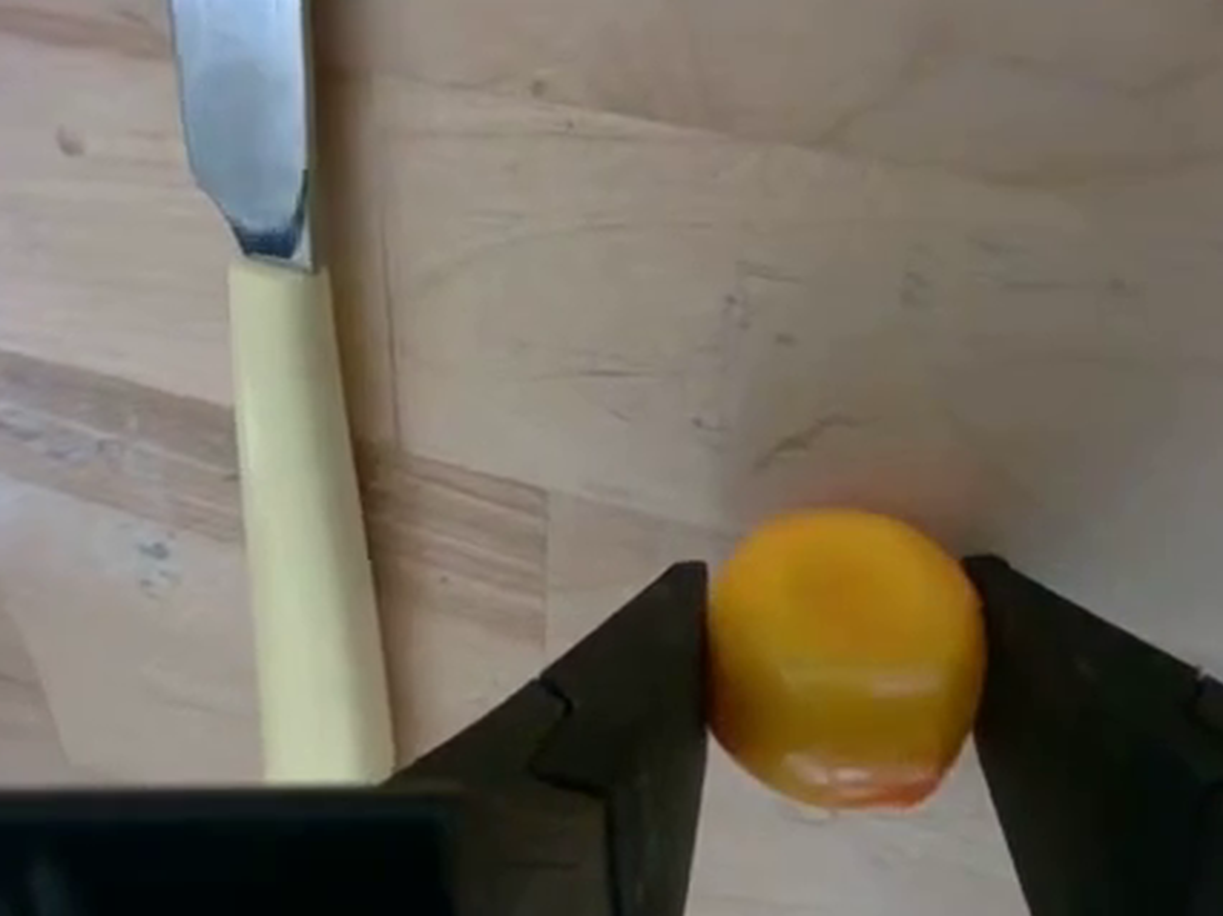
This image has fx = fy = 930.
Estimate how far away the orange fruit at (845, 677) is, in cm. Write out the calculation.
Actual size ≈ 2.9 cm
Edges: (845, 509), (845, 805)
Size in pixels = 805 - 509 = 296 px
Distance from the camera = focal length × actual size / size in pixels = 930 × 2.9 / 296 = 9.1 cm
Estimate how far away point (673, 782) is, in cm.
7.8
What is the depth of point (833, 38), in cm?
8.5
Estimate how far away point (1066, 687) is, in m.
0.075
